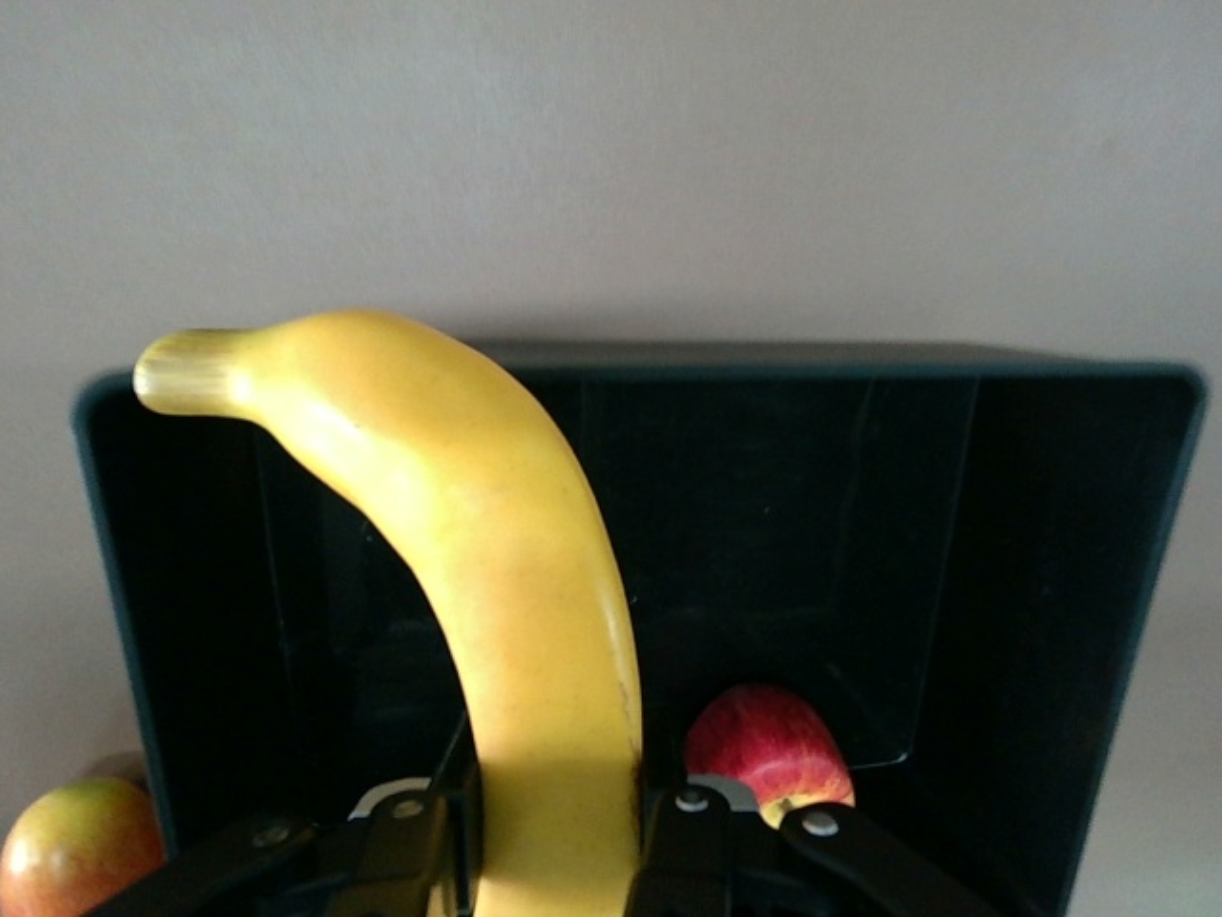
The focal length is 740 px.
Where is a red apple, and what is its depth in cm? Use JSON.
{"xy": [760, 736], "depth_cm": 30.6}
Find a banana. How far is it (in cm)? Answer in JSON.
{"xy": [396, 415], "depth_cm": 12.5}
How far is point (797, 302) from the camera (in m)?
0.301
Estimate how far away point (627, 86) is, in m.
0.264
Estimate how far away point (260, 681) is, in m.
0.280
